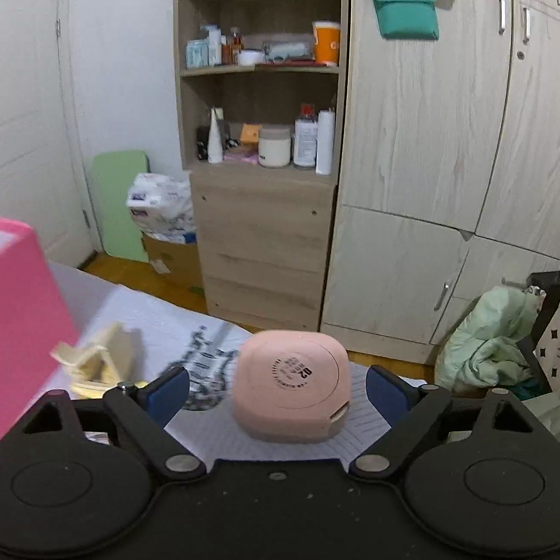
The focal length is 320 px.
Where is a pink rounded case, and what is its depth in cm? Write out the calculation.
Location: (291, 386)
Opposite edges: (233, 382), (350, 391)
Size in the image = sqrt((350 - 233)^2 + (391 - 382)^2) = 117 px
Actual size ≈ 6.7 cm
Depth = focal length * actual size / size in the image = 320 * 6.7 / 117 = 18.3 cm
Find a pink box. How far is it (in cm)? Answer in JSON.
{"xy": [2, 313], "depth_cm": 14.8}
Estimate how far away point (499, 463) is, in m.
0.048
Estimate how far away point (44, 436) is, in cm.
5.4
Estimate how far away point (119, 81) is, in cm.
105.9
